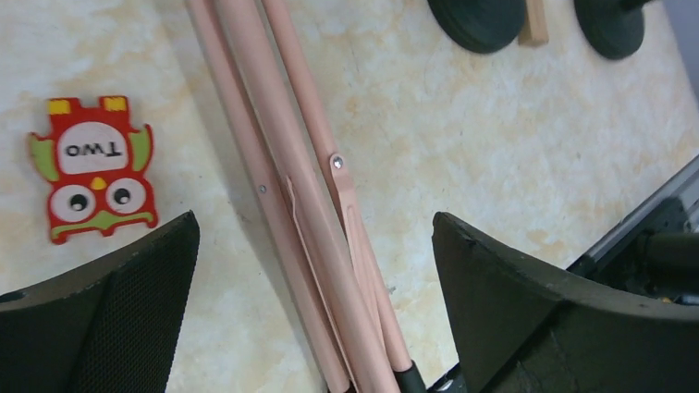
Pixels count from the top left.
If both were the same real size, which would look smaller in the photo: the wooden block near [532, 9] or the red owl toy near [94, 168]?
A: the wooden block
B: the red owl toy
A
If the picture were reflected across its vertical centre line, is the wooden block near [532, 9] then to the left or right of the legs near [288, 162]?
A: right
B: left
B
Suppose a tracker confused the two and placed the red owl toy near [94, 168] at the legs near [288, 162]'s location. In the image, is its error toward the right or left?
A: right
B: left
A
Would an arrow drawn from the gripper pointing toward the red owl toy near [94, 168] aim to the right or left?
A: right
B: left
B
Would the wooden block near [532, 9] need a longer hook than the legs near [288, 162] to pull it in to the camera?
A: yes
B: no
A
